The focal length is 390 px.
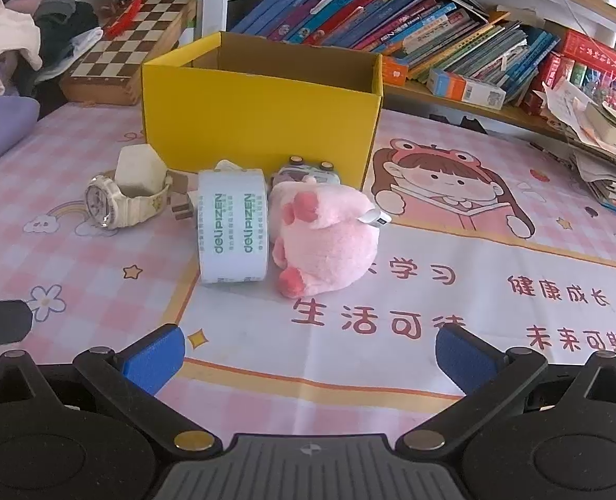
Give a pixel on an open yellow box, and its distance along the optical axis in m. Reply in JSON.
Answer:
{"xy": [264, 122], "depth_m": 0.355}

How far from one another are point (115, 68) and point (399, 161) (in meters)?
0.457

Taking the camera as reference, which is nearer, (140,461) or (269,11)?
(140,461)

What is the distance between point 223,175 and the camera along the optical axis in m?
0.258

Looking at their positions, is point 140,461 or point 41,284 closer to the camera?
point 140,461

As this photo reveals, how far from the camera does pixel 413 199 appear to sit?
1.399 feet

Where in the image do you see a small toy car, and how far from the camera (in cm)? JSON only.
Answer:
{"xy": [306, 169], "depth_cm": 36.4}

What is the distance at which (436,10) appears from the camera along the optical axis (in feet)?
1.943

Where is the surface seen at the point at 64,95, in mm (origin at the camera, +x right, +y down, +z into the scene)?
(-413, -256, 530)

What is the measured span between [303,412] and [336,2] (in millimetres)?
682

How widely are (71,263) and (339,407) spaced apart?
23.9cm

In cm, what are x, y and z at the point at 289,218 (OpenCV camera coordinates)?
(-1.3, -2.2, 26.8)

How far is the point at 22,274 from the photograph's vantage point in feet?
0.869

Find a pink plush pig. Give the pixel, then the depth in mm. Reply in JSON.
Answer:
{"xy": [322, 247], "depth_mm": 268}

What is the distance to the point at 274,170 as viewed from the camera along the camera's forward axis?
0.388 m

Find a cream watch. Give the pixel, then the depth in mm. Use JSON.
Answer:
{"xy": [125, 200], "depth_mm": 302}

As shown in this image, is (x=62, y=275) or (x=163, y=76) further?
(x=163, y=76)

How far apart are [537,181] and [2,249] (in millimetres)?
692

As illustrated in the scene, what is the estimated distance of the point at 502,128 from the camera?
661 millimetres

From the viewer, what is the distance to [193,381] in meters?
0.230

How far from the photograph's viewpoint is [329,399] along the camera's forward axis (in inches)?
9.19
